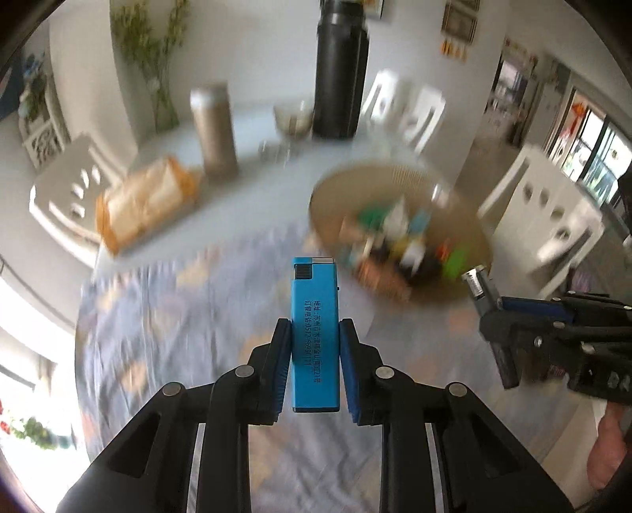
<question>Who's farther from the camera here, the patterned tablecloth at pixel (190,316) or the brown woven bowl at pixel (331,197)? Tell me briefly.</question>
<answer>The brown woven bowl.</answer>
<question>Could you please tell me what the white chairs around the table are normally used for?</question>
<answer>They are normally used for sitting on.</answer>
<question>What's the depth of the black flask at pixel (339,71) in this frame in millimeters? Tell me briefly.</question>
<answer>Roughly 403 mm from the viewpoint.</answer>
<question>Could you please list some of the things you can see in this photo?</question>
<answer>I can see a gripper, a table with a patterned cloth, white chairs, a round bowl of assorted items, bottles, a packet and a small rectangular object.</answer>
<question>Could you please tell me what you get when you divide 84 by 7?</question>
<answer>The result is 12.</answer>
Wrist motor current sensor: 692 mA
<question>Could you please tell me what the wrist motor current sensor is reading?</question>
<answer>It reads 692 mA.</answer>
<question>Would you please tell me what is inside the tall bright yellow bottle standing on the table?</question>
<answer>The tall bottle on the table is actually black rather than bright yellow, and its contents can't be seen.</answer>
